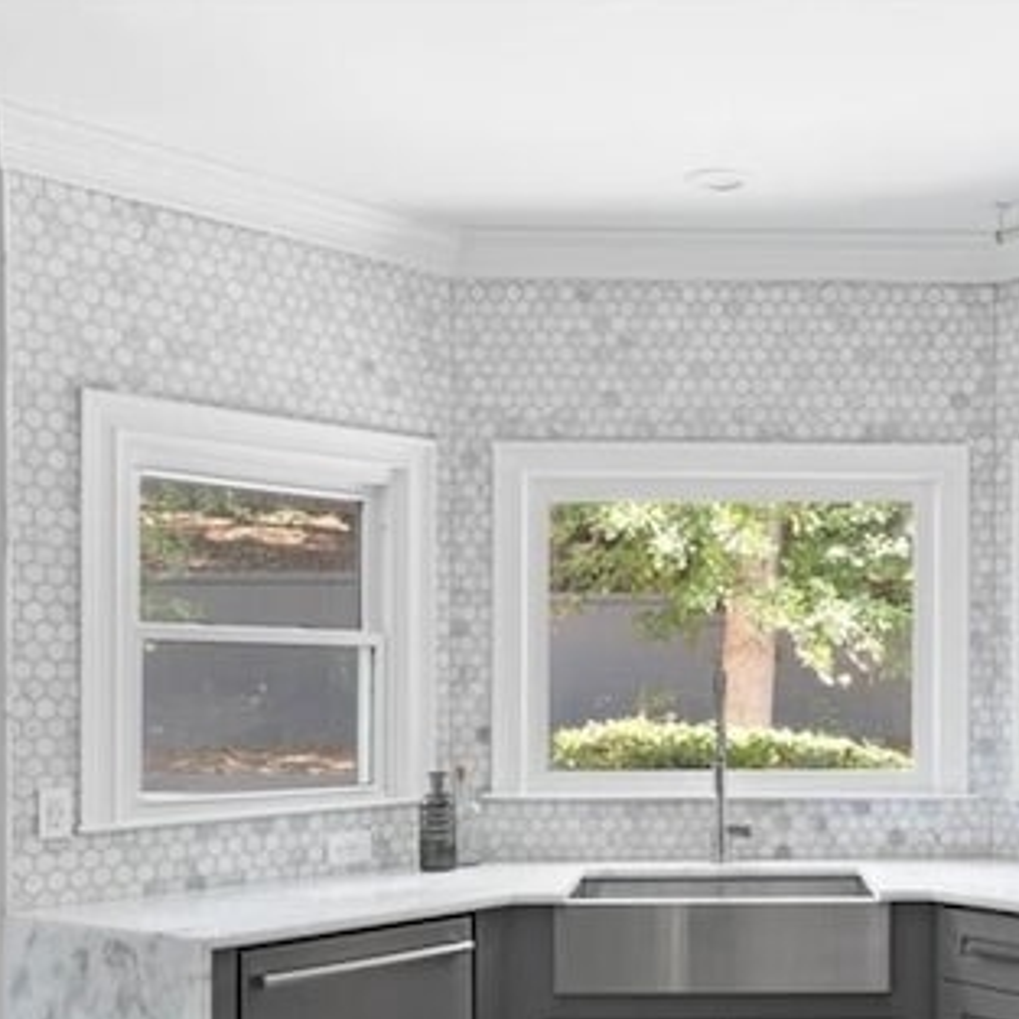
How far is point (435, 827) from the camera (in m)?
4.574
